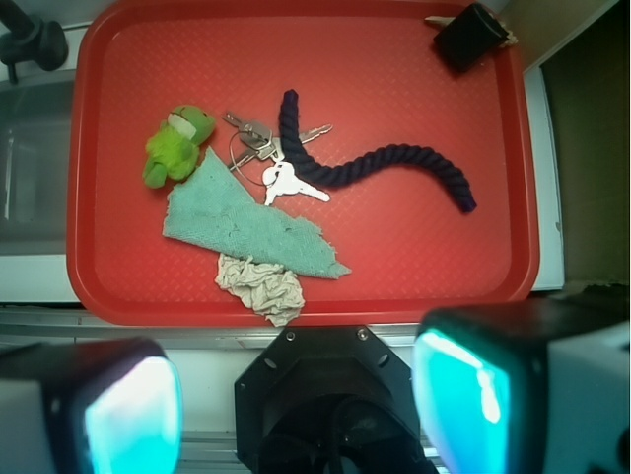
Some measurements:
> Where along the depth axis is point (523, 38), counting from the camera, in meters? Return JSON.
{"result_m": 0.286}
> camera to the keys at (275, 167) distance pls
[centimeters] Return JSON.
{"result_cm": 27.9}
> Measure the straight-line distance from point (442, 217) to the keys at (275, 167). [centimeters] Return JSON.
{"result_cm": 15.3}
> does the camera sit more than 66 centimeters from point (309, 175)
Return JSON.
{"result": false}
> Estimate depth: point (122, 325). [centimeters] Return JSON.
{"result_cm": 26.5}
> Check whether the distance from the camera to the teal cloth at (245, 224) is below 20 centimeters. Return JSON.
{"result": false}
